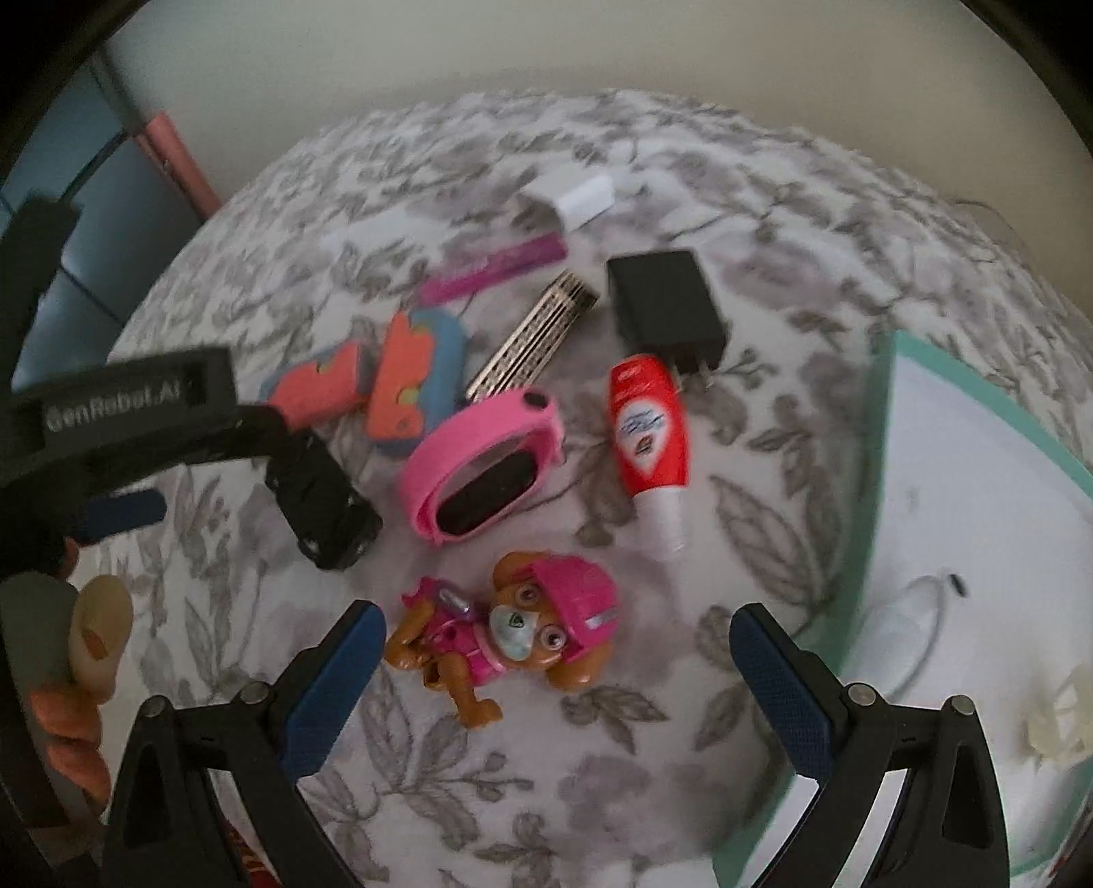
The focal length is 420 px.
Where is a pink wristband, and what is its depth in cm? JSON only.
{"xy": [510, 464], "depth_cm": 16.1}
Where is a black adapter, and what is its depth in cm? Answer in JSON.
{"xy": [666, 313], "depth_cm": 15.4}
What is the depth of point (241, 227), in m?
0.349
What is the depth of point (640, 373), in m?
0.153
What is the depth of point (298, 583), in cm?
16.6
